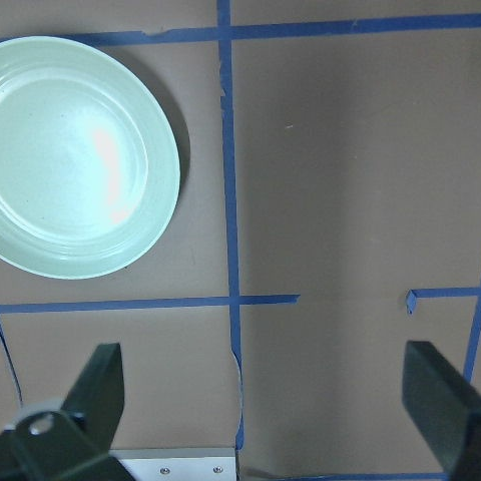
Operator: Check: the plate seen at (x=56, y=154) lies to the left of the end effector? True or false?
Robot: true
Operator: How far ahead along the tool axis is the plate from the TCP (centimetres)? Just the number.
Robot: 24.4
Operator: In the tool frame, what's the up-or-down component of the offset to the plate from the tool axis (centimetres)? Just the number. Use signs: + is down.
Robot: -6.0
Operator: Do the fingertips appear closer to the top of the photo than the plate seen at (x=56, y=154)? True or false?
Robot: false
